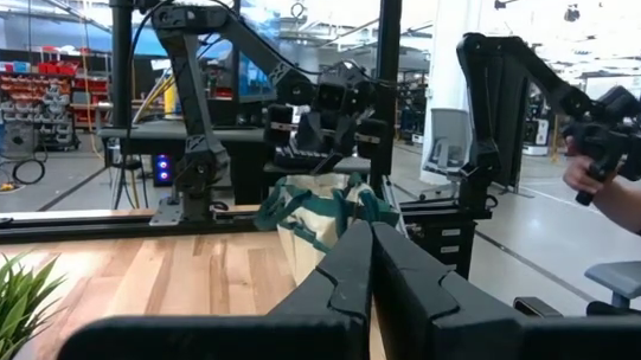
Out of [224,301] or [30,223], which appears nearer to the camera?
[224,301]

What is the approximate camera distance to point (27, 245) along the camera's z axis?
2.104 ft

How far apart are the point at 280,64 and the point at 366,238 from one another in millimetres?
605

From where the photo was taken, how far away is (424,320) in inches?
2.44

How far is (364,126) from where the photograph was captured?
0.599 meters

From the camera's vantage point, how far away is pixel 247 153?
1.121 meters

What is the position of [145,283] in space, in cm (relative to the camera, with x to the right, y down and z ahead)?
(-24.0, 14.2, 53.7)

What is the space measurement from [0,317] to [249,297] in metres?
0.270

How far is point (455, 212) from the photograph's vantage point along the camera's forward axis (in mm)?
867

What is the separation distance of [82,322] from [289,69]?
0.457 metres

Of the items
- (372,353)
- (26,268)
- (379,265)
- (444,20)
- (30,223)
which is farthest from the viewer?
(444,20)

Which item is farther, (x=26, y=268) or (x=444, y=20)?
(x=444, y=20)

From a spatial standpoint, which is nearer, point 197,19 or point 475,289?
point 475,289

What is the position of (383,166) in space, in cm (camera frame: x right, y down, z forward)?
(13.3, -2.9, 80.3)

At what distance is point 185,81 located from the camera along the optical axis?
26.58 inches

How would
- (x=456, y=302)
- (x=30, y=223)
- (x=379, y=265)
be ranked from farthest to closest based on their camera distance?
1. (x=30, y=223)
2. (x=379, y=265)
3. (x=456, y=302)

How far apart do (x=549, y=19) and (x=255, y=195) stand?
4.220 metres

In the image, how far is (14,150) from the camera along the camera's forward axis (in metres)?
3.790

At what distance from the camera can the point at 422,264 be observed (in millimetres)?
77

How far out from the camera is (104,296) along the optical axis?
0.502 metres

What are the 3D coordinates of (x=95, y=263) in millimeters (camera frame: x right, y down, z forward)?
(-335, 124, 586)

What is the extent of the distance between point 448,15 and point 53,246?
3.505m

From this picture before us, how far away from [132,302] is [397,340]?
1.635 feet
